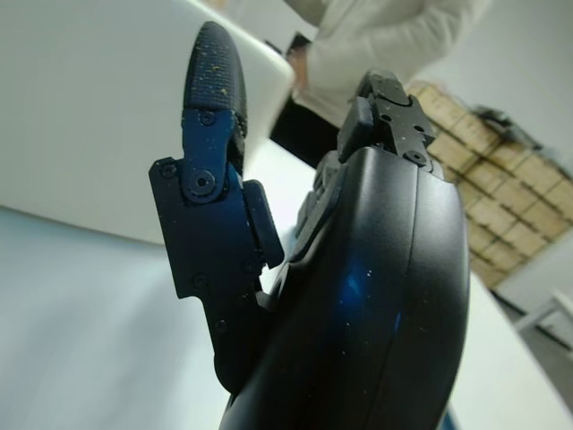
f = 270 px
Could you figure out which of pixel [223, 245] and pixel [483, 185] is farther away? Pixel [483, 185].
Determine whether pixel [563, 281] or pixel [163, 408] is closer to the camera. Pixel [163, 408].
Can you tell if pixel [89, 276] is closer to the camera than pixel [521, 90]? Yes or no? Yes.
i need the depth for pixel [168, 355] About 164 mm.
